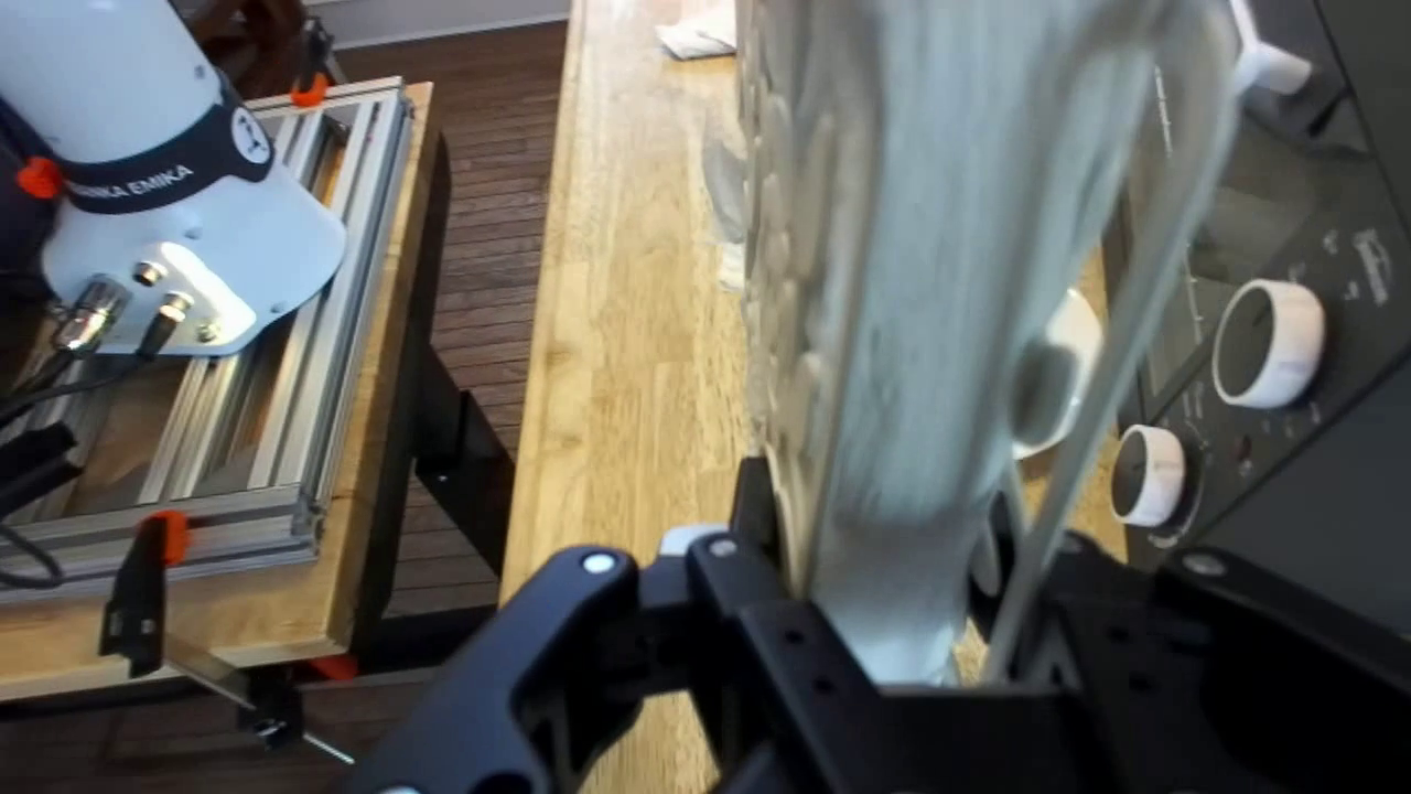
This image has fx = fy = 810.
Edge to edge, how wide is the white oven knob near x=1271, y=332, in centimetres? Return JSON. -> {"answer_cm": 3.6}
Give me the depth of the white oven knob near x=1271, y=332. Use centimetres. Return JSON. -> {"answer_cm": 24.9}
